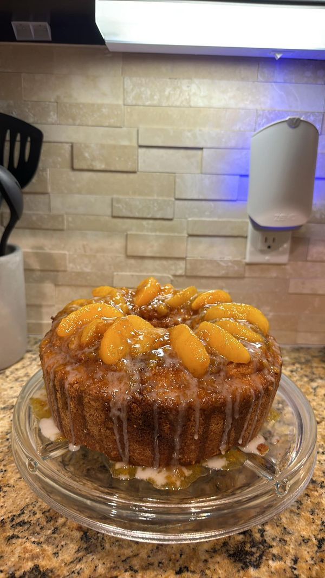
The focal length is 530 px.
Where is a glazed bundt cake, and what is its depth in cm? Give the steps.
Position in the image: (160, 372)
Endpoints: (43, 371), (279, 376)
Apparent size = sqrt((279 - 43)^2 + (376 - 371)^2) = 236 px
Actual size ≈ 24.3 cm
Depth = focal length * actual size / apparent size = 530 * 24.3 / 236 = 54.6 cm
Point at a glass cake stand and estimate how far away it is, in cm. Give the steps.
Position in the image: (169, 507)
Endpoints: (28, 481), (310, 476)
Apparent size = sqrt((310 - 28)^2 + (481 - 476)^2) = 282 px
Actual size ≈ 26.5 cm
Depth = focal length * actual size / apparent size = 530 * 26.5 / 282 = 49.8 cm
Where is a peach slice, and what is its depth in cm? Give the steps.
Position in the image: (85, 317)
Endpoints: (57, 328), (114, 307)
Apparent size = sqrt((114 - 57)^2 + (328 - 307)^2) = 61 px
Actual size ≈ 6.9 cm
Depth = focal length * actual size / apparent size = 530 * 6.9 / 61 = 60.0 cm
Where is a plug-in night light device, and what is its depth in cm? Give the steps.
Position in the image: (280, 187)
Endpoints: (265, 261), (293, 117)
Apparent size = sqrt((293 - 265)^2 + (261 - 117)^2) = 147 px
Actual size ≈ 20.9 cm
Depth = focal length * actual size / apparent size = 530 * 20.9 / 147 = 75.4 cm
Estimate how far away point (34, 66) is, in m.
0.756
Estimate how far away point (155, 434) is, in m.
0.527
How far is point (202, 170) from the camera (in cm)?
79.7
